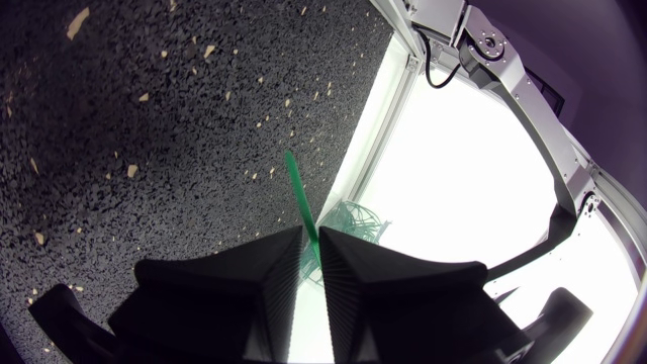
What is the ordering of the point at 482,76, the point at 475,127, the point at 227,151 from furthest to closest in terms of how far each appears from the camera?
1. the point at 475,127
2. the point at 482,76
3. the point at 227,151

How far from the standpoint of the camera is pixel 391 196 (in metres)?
0.771

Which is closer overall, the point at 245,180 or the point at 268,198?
the point at 245,180

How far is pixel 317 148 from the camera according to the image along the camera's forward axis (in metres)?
0.245

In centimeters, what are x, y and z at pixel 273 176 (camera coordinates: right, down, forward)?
(-3.4, 0.5, 18.9)

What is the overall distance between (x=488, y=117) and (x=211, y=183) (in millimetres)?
717

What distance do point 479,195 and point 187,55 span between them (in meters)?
0.807

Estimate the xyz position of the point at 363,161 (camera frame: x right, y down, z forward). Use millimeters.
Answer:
(154, -29, 706)

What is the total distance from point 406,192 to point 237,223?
681 millimetres

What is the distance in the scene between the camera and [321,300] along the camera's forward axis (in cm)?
65.3

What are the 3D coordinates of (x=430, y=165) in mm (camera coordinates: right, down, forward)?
(370, -17, 668)

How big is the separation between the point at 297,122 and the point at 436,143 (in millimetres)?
600

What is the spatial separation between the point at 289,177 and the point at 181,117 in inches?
5.56

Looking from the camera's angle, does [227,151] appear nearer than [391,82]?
Yes

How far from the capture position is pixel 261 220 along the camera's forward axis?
212 millimetres

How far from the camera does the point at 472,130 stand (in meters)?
0.562

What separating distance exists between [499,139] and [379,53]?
0.544 meters

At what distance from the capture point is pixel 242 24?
3.26 inches

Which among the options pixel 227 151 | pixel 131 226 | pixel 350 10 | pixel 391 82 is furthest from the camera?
pixel 391 82

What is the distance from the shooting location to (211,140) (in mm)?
107

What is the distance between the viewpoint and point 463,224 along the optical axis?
2.182ft

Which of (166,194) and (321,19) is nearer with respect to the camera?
(166,194)

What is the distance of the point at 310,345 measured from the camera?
1.710ft
